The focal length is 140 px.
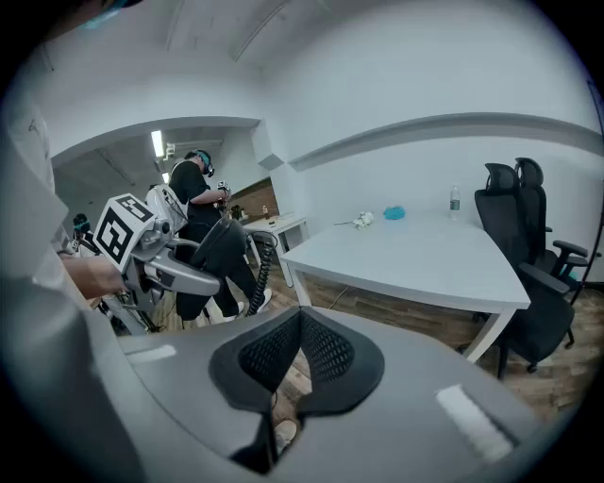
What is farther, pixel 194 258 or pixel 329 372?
pixel 194 258

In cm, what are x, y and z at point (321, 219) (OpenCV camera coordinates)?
(24.6, -26.3, 183.5)

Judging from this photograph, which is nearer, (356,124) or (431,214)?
(431,214)

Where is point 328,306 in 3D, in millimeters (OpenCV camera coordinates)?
(248, 624, 1258)

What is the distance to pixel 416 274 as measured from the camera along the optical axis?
1.269 ft

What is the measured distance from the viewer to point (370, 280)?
0.445 meters

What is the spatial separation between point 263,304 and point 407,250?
1.432 metres

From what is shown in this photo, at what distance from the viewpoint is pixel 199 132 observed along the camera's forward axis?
2451 millimetres

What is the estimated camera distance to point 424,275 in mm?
366

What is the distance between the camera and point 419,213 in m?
0.886

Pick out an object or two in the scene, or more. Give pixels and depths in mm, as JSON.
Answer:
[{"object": "handset", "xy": [215, 248], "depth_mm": 164}]

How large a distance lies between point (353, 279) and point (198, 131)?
417.4 centimetres

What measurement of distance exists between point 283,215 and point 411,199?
1.606 meters

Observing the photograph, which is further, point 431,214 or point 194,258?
point 431,214

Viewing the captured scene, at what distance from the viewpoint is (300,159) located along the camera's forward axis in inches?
66.80

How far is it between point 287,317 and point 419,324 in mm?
1256

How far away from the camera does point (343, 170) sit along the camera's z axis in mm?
1400

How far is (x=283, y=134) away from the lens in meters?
1.583
